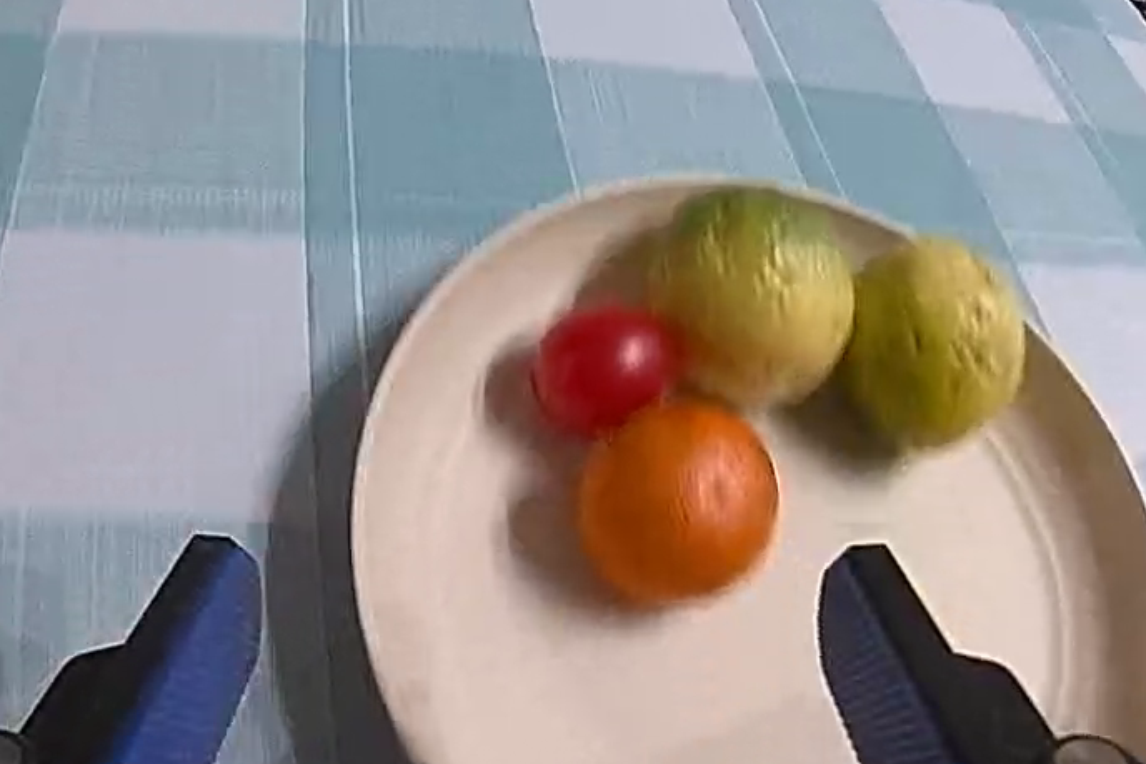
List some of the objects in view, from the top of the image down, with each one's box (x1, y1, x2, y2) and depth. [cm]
green citrus fruit: [648, 188, 855, 409], 21.5 cm
green citrus fruit: [841, 238, 1028, 449], 22.0 cm
red cherry tomato: [531, 306, 681, 438], 21.0 cm
orange fruit: [576, 398, 778, 604], 18.9 cm

